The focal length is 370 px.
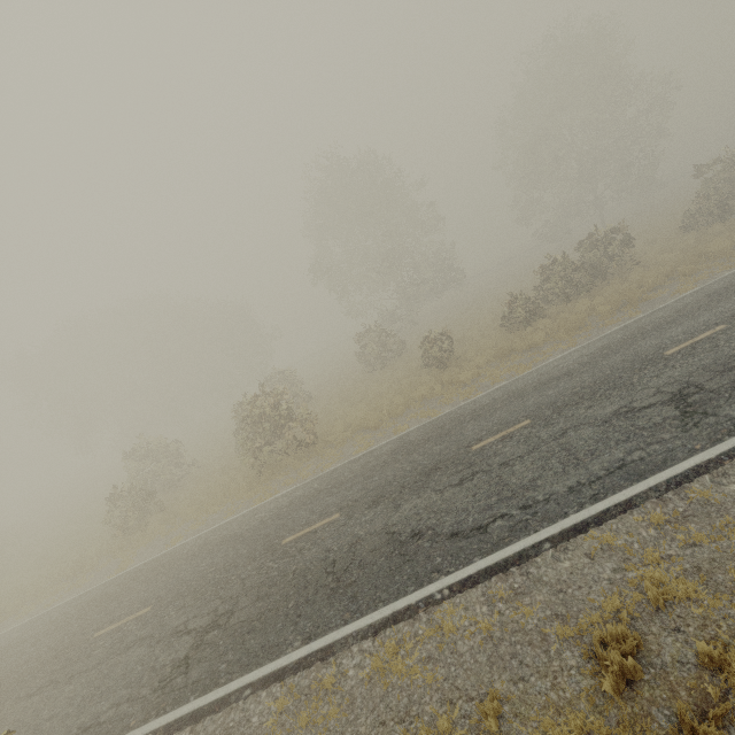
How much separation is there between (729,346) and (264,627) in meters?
12.5

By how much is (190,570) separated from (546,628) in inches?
404

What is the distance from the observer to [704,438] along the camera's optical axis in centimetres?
684

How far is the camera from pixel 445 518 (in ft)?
26.3

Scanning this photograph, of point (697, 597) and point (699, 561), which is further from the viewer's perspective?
point (699, 561)

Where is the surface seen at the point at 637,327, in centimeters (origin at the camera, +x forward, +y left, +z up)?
(1255, -924, 135)

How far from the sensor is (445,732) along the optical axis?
15.1 feet

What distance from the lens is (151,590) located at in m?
11.1

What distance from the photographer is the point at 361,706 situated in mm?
5410

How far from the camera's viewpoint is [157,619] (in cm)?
951

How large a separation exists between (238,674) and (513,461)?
7.08m

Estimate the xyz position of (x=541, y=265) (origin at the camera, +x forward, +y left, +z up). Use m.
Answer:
(18.92, -8.96, 5.23)

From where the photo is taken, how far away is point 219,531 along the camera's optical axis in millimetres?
13062

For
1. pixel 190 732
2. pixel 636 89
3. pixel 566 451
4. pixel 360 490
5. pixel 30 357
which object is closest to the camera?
pixel 190 732

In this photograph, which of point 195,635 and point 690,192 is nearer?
point 195,635

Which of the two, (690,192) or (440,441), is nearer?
(440,441)

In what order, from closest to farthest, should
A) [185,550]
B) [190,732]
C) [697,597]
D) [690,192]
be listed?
1. [697,597]
2. [190,732]
3. [185,550]
4. [690,192]

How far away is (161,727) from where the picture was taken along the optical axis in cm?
654

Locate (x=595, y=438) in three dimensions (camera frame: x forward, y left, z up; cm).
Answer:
(817, -507, -157)

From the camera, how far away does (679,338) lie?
34.3 feet
